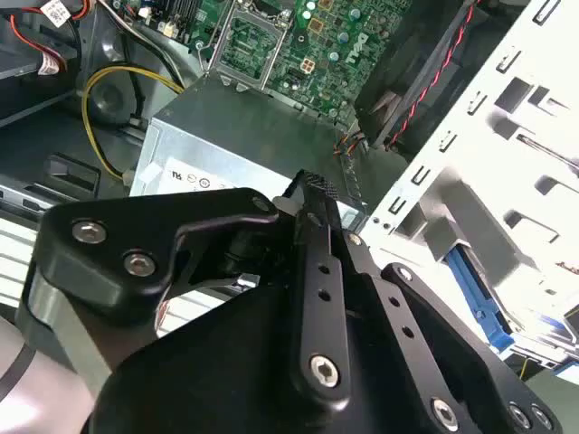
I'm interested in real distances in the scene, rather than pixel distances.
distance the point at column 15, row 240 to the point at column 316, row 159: 428 mm
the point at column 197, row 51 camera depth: 313 mm
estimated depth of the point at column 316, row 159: 260 mm
